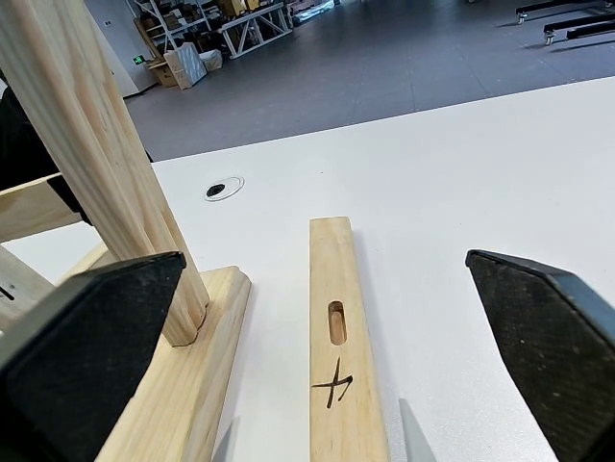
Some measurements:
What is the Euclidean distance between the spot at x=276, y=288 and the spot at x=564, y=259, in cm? 20.5 cm
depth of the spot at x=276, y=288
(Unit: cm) 24.3 cm
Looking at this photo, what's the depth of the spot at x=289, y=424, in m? 0.165 m
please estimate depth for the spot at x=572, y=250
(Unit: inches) 7.6 in
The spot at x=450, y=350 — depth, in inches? 6.7 in
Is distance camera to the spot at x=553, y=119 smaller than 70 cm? Yes
